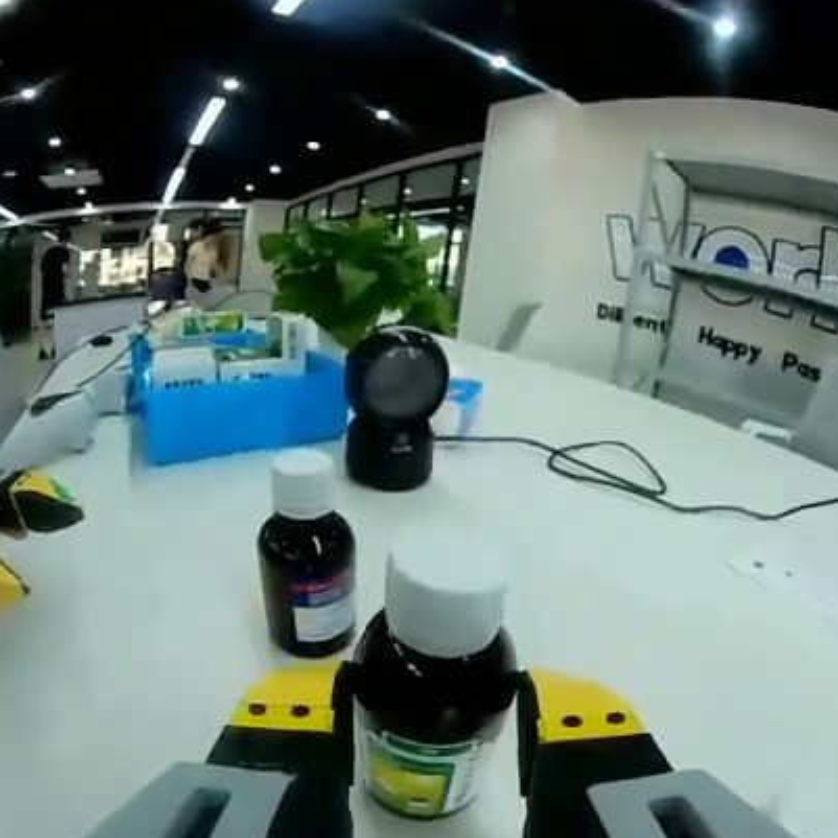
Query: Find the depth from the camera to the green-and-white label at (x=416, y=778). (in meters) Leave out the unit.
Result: 0.106
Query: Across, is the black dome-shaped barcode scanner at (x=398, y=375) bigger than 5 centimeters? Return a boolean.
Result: true
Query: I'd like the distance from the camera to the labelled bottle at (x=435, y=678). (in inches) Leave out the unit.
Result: 3.9
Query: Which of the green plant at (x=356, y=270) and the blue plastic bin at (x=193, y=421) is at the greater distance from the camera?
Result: green plant
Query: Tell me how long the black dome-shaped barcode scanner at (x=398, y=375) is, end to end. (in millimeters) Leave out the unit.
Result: 138
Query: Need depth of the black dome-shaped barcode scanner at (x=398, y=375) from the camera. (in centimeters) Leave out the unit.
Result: 35.6
